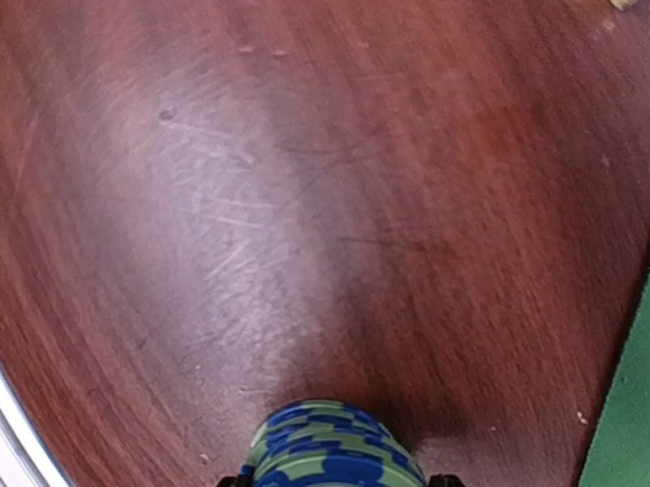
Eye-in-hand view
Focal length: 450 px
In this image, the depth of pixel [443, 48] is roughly 0.090 metres.
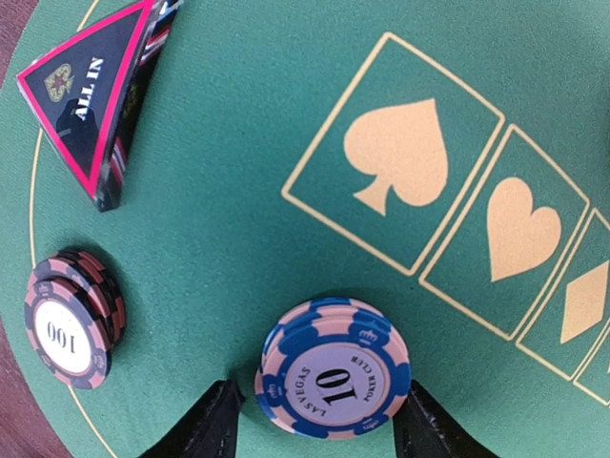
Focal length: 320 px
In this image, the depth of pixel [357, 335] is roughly 0.077 metres.
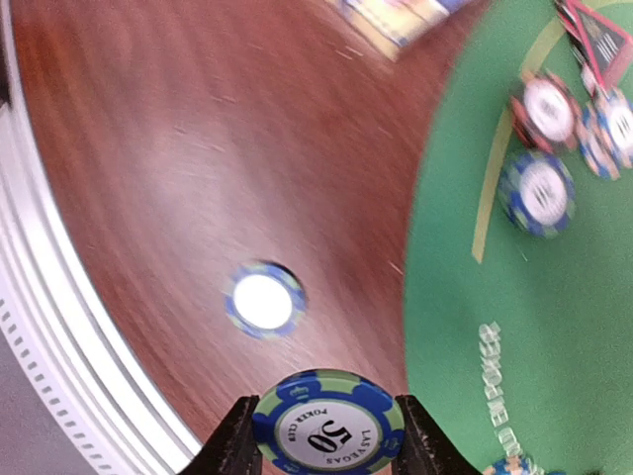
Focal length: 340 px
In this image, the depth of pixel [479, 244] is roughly 0.153 metres.
